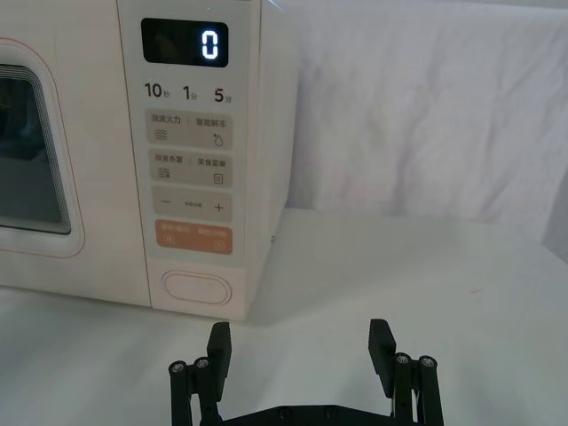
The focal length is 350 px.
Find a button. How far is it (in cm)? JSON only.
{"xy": [197, 289], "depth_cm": 27.8}
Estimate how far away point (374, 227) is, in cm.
49.6
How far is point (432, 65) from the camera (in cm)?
51.4
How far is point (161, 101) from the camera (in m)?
0.22
